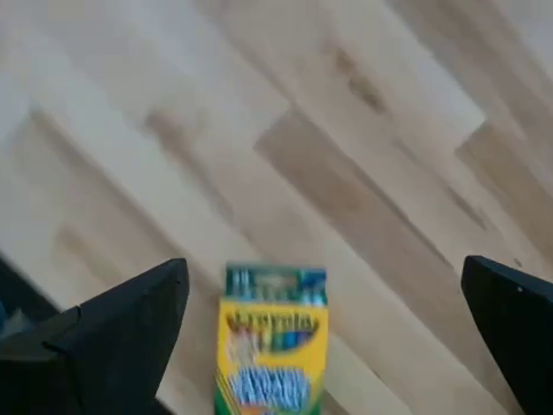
distance from the surface at (190, 85) to the box near (270, 345) = 18.3 cm
3D distance between the surface at (282, 93) and the surface at (122, 121) = 11.2 cm
depth reading for the box near (270, 345) = 24.4 cm
the surface at (242, 121) depth = 26.2 cm
3D dist the surface at (1, 284) to the surface at (427, 121) = 32.9 cm
viewer distance to the surface at (38, 248) = 27.4 cm
